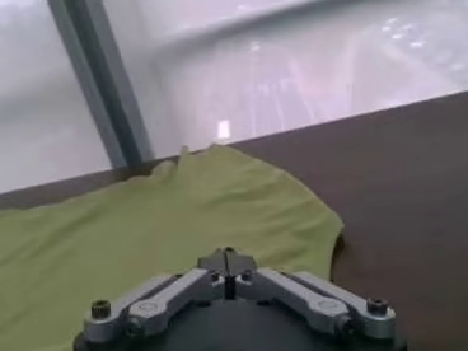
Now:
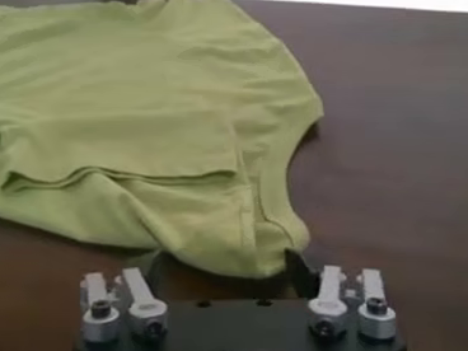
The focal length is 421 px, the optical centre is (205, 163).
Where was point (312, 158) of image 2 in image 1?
[345, 268]
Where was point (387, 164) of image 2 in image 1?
[408, 255]
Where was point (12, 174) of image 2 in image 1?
hidden
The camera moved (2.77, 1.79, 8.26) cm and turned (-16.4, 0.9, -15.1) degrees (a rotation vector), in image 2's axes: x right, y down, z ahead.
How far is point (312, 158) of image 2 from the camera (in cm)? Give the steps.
Match in image 1: (345, 268)
Lens distortion: small
Corrected for the turn = (345, 268) rotated by (16.4, -0.9, 15.1) degrees = (317, 177)
Disparity in y = 177 - 158 = 19 px
Pixels from centre = 177 - 163 = 14 px
Depth = (focal length * move down - pixels from centre * move ahead) / disparity = (421 * 1.79 - 14 * 8.26) / 19 = (753.59 - 115.64) / 19 = 637.95 / 19 = 33.6 cm
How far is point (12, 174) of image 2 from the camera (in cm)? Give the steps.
Match in image 1: hidden, so can't triangulate
Depth ~ 31.0 cm
